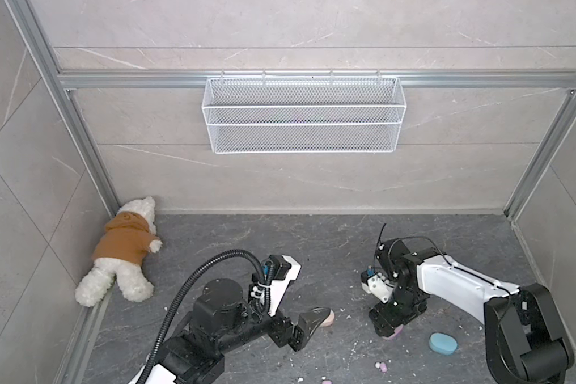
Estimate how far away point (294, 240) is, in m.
1.173
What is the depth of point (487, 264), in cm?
112.4
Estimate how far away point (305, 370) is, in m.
0.924
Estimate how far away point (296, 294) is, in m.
1.050
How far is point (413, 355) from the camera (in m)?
0.947
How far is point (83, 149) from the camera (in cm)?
105.2
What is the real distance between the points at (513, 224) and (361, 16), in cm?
80.0
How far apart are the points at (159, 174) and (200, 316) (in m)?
0.706
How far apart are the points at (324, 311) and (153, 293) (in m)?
0.538
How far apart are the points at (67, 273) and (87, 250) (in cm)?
7.3
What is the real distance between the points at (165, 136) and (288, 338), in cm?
67.1
